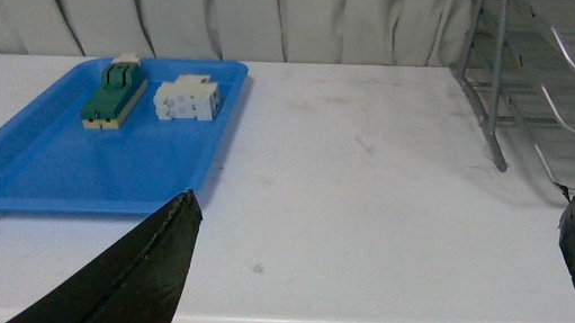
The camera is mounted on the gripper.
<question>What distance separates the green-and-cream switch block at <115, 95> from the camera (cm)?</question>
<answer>60.8 centimetres</answer>
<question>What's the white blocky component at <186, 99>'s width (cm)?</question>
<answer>8.5 centimetres</answer>
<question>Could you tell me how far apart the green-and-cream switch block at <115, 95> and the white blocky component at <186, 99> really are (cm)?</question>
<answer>10.1 centimetres</answer>
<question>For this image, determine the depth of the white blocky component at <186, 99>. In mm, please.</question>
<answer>597 millimetres</answer>
